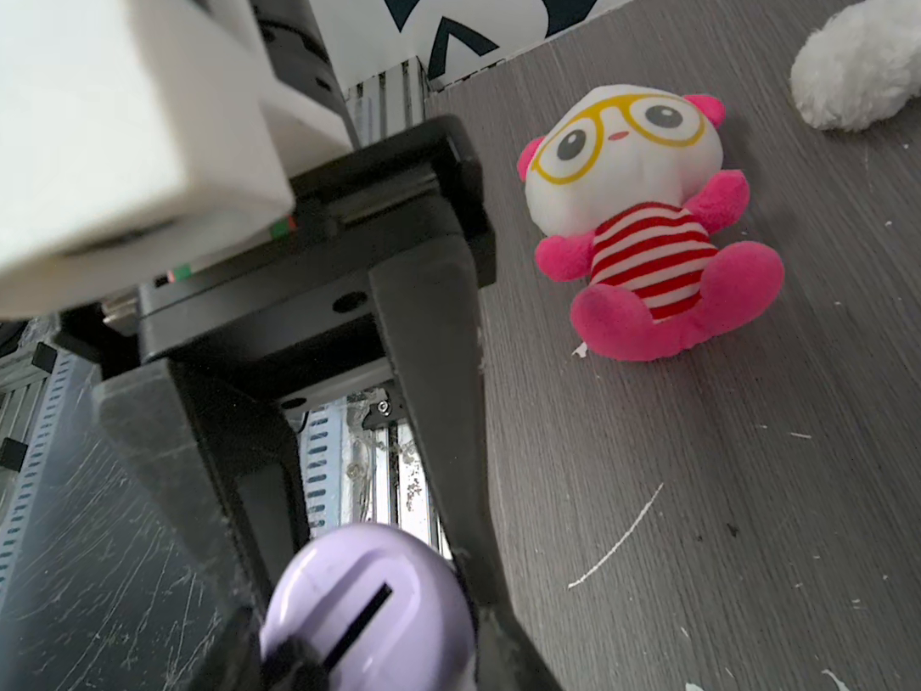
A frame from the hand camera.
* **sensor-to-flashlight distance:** 0.098 metres
